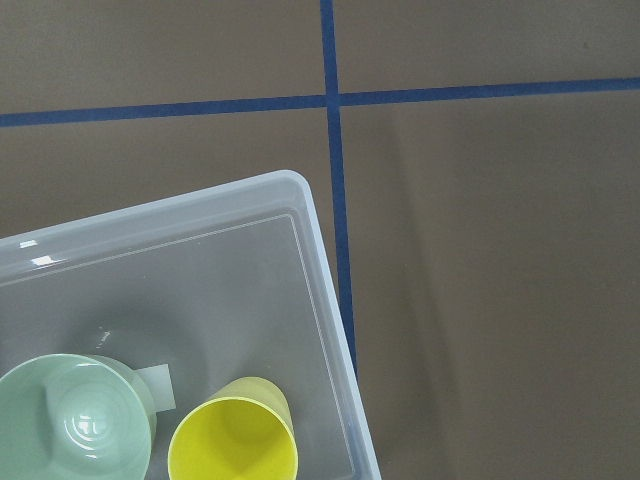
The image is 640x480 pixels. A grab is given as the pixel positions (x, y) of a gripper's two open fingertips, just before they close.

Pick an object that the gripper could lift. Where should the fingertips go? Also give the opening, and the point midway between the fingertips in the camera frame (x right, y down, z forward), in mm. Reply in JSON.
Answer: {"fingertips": [[271, 231], [334, 162]], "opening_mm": 57, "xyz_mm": [-10, -28, 283]}

